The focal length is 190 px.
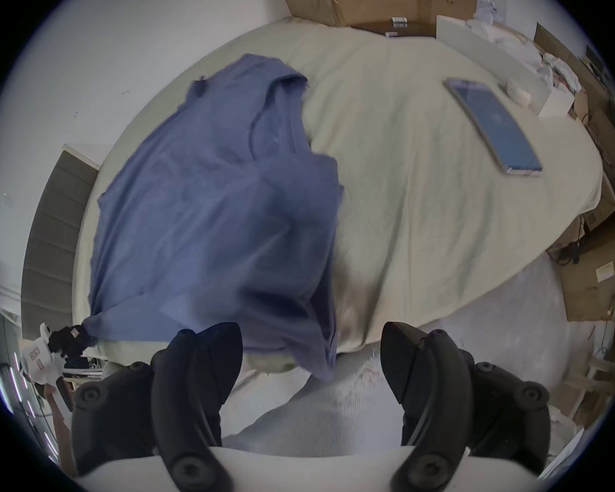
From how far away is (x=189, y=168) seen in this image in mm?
221

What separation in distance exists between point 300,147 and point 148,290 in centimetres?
24.8

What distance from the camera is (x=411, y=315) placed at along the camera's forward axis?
117 millimetres

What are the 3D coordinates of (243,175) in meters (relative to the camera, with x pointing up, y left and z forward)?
(0.072, 0.066, 0.183)

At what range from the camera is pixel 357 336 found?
125mm

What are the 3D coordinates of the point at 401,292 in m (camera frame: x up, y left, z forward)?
(-0.033, -0.065, 0.122)

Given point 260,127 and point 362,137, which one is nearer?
point 362,137

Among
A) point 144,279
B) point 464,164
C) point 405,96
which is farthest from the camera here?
point 144,279

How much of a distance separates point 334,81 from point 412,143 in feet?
0.471

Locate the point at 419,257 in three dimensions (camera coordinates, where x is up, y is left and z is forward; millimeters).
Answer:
(-8, -80, 123)

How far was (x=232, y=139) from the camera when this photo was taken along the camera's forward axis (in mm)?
207

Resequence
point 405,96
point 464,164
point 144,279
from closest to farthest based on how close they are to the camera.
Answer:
point 464,164 → point 405,96 → point 144,279

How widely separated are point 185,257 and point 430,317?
23.2 cm

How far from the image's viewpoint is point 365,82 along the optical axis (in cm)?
17.7

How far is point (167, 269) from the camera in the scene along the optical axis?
0.607 feet

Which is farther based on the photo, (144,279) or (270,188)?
(144,279)

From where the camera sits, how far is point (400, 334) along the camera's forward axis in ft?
0.275

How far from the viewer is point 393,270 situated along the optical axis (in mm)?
126

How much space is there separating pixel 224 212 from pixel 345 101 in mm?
181

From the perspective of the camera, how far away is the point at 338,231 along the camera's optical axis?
14.3 centimetres

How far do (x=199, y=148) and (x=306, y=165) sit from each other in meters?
0.185

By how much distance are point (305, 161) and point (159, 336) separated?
0.838 feet

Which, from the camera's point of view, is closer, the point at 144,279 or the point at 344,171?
the point at 344,171
